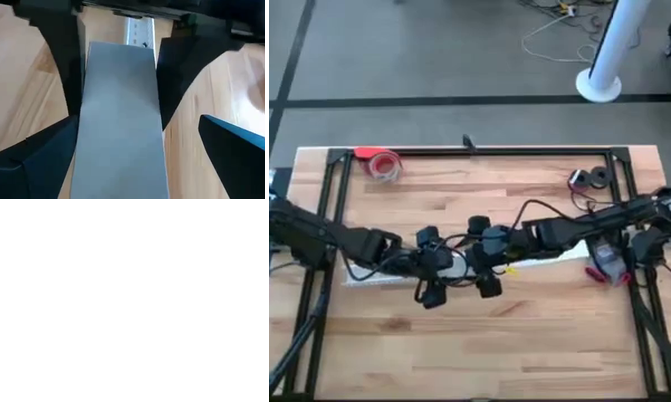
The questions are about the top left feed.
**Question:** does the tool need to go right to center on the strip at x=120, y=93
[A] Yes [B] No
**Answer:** [B] No

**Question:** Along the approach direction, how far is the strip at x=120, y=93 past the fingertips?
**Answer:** 0.8 cm

